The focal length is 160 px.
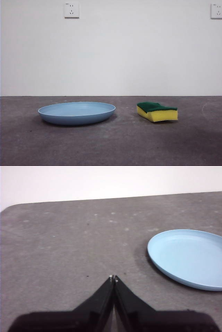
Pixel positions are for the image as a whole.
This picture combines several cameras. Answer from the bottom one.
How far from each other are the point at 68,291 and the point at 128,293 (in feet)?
0.663

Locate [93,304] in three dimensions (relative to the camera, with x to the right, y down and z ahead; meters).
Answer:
(-0.011, 0.030, 0.085)

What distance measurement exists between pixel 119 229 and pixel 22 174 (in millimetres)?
488

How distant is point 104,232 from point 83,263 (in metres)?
0.149

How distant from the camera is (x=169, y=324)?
0.170ft

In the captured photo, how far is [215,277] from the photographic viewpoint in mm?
289

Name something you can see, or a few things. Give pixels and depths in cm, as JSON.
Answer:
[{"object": "plate", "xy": [189, 257], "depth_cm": 34.1}]

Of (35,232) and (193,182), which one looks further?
(193,182)

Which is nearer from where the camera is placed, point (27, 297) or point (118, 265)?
point (27, 297)

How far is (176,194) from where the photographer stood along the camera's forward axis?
765 mm

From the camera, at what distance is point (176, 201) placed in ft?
2.230

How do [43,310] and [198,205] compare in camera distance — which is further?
[198,205]

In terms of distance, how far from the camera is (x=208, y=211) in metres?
0.579

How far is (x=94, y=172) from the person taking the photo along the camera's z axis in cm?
67.4

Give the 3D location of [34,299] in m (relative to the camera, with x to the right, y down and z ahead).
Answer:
(-0.131, 0.083, 0.262)

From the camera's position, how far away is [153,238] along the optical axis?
371 mm

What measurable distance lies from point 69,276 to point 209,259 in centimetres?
28.9

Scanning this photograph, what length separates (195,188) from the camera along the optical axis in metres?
0.779
